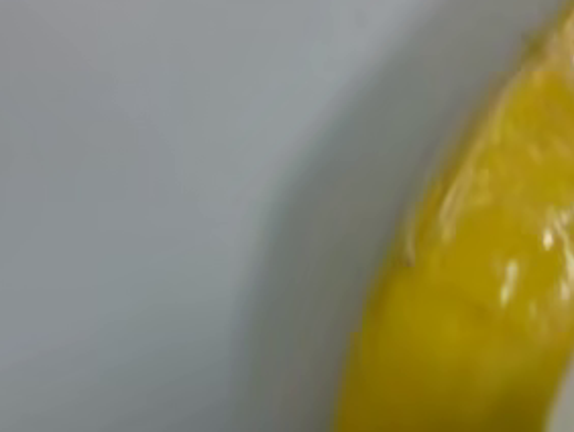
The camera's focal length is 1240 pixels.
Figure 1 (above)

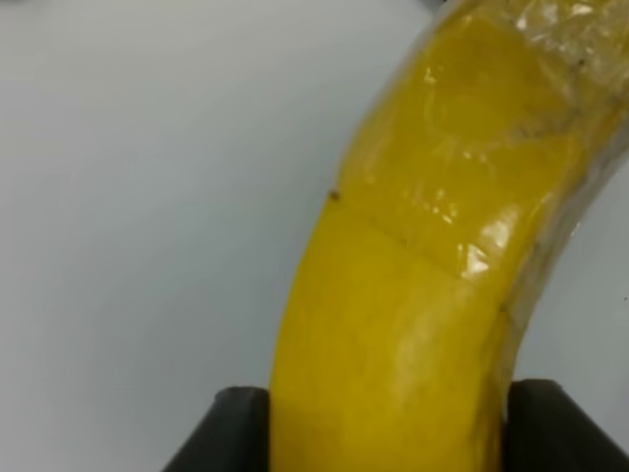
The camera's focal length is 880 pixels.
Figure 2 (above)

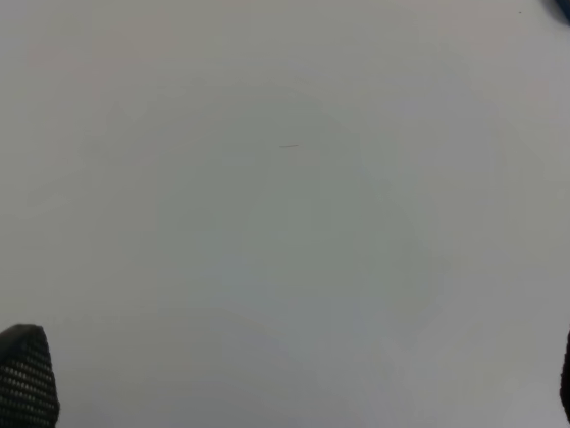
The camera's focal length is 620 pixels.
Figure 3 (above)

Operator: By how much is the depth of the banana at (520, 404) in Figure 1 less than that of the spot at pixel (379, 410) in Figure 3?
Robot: 18.0 centimetres
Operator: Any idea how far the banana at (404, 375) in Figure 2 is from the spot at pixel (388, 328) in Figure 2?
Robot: 0.5 centimetres
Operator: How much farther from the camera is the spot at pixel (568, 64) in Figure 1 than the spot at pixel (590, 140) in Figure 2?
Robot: 7.2 centimetres
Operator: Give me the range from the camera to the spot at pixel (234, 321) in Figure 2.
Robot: 35.5 centimetres
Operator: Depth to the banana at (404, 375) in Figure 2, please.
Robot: 9.2 centimetres
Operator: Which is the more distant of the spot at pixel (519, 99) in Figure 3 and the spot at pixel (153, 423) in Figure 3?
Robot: the spot at pixel (519, 99) in Figure 3
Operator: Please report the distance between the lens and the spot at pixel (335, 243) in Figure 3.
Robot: 41.3 centimetres
